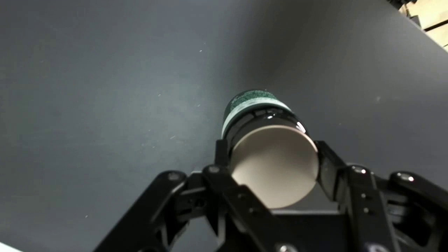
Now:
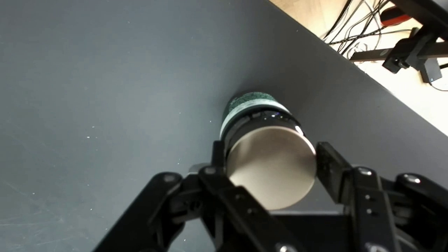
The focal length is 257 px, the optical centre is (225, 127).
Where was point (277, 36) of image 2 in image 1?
out of view
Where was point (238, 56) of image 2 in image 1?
out of view
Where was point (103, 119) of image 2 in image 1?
[212, 39]
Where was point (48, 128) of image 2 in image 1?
[174, 47]
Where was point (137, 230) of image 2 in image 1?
on the gripper
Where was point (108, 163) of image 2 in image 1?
[213, 71]
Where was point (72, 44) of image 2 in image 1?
out of view
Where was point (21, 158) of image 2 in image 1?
[153, 70]
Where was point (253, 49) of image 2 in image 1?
out of view
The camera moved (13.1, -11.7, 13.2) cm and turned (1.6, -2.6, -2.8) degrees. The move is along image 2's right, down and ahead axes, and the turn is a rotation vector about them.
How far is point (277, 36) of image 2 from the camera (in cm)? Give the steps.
Match in image 1: out of view, so can't triangulate
Depth ~ 24.7 cm
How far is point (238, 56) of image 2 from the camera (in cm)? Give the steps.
Match in image 1: out of view, so can't triangulate
Depth ~ 25.2 cm
